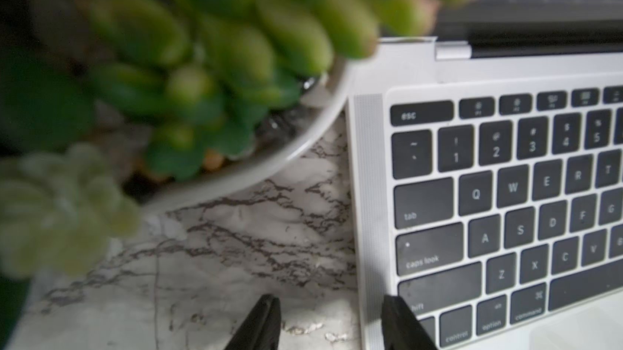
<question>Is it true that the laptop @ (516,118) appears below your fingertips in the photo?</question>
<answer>no</answer>
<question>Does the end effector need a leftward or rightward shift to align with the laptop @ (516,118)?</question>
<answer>right</answer>
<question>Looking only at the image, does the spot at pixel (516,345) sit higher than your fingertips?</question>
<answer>no</answer>
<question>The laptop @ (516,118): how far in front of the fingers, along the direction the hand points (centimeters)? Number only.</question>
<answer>4.1</answer>
